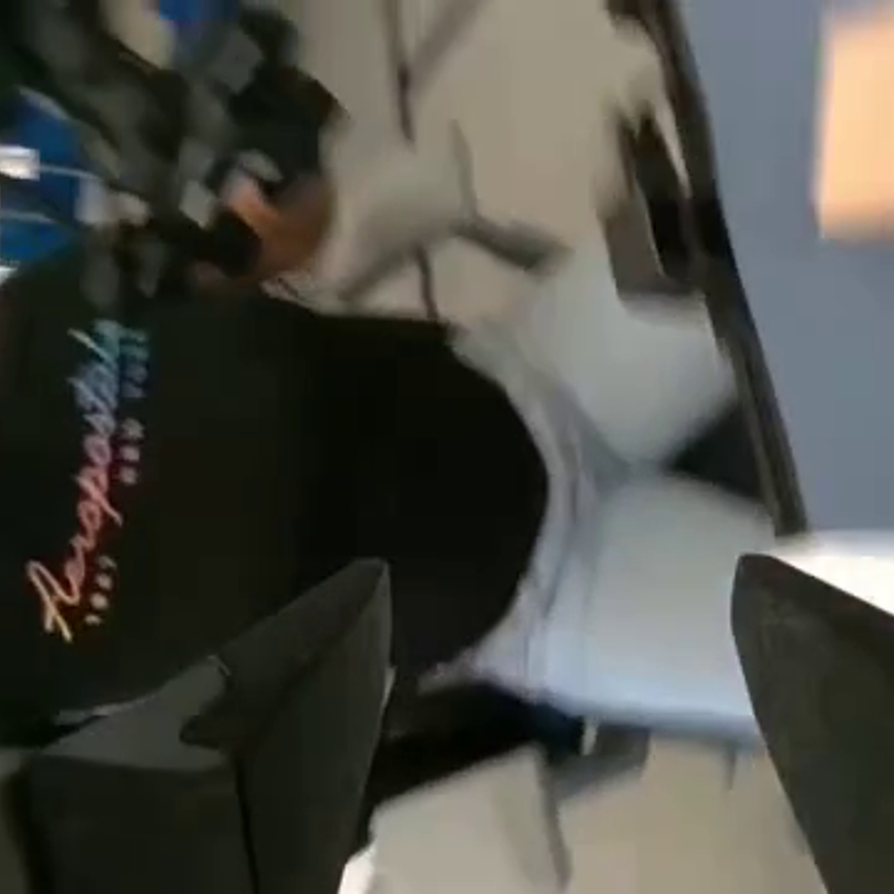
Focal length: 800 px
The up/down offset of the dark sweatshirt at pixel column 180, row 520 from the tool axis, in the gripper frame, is 139 mm down.
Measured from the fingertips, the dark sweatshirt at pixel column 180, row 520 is 388 mm away.
